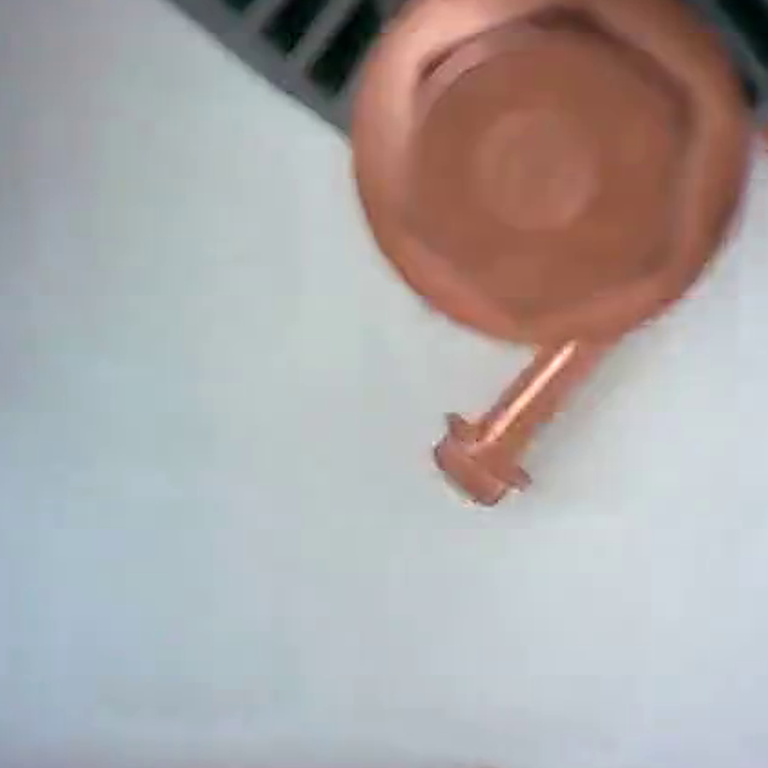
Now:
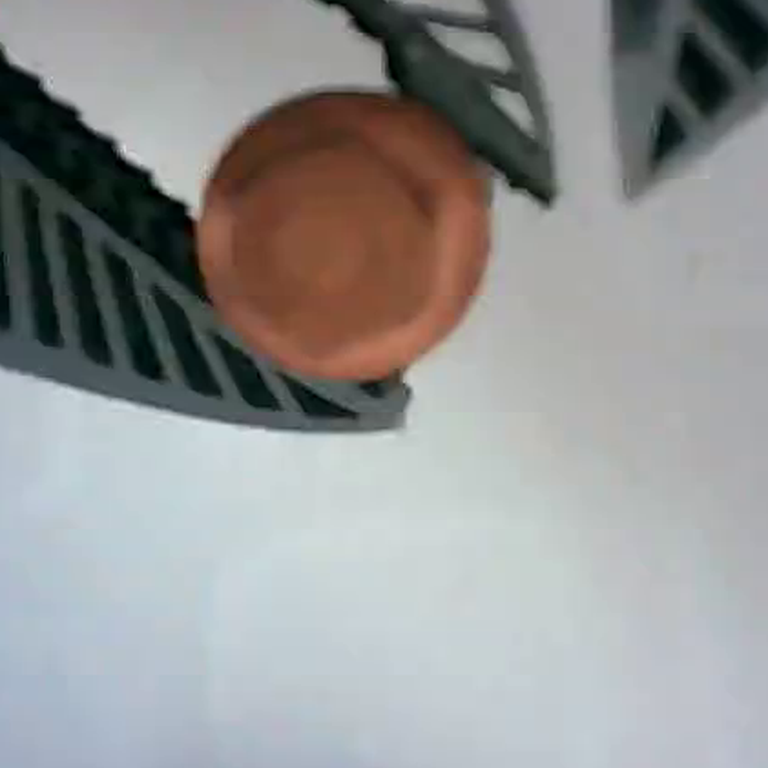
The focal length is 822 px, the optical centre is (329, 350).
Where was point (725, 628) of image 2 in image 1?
out of view
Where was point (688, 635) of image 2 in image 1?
out of view
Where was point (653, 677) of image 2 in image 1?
out of view
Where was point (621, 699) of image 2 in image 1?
out of view
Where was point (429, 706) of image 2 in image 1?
out of view
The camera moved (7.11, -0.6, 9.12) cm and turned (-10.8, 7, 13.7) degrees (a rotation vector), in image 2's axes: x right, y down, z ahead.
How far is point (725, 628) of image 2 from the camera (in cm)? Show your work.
Match in image 1: out of view, so can't triangulate
Depth ≈ 25.6 cm
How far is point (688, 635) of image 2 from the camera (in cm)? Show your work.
Match in image 1: out of view, so can't triangulate
Depth ≈ 25.5 cm
